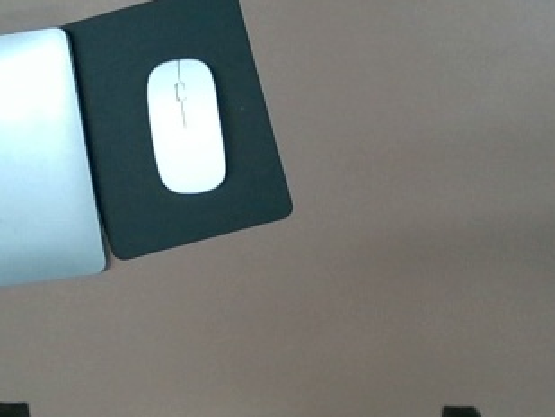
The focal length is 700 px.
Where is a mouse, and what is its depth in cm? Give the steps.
Pixel: (178, 90)
Opposite edges: (176, 61), (194, 192)
Span in pixels = √((194 − 176)² + (192 − 61)²) = 132 px
Real span ≈ 11.2 cm
Depth = focal length × real span ÷ span in pixels = 700 × 11.2 ÷ 132 = 59.4 cm
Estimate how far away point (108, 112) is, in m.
0.596
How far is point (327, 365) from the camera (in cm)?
63.0
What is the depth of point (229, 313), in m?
0.622
